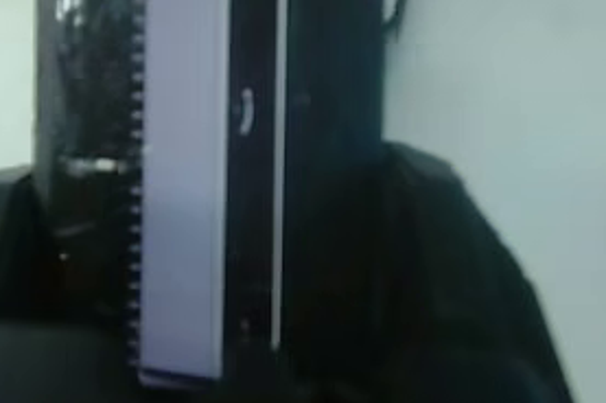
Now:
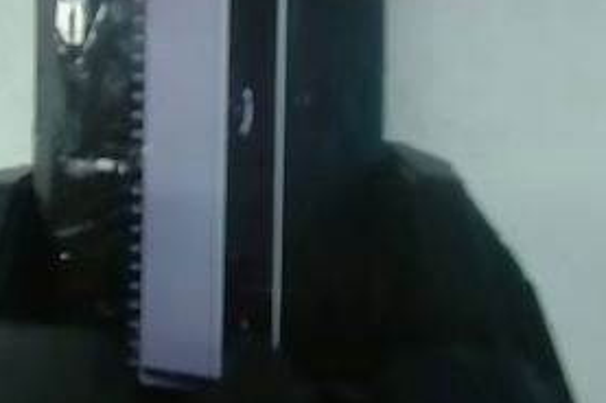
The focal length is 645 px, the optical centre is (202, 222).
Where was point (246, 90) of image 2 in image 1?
moved
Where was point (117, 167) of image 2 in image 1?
moved
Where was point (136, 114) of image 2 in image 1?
moved
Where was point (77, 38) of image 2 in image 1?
moved
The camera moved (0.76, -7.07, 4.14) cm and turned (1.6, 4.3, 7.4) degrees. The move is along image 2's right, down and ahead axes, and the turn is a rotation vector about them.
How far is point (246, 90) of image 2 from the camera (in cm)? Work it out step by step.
Match in image 1: it moved, so can't triangulate
Estimated depth ≈ 9.4 cm
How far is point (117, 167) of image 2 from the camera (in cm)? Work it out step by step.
Match in image 1: it moved, so can't triangulate
Estimated depth ≈ 9.7 cm
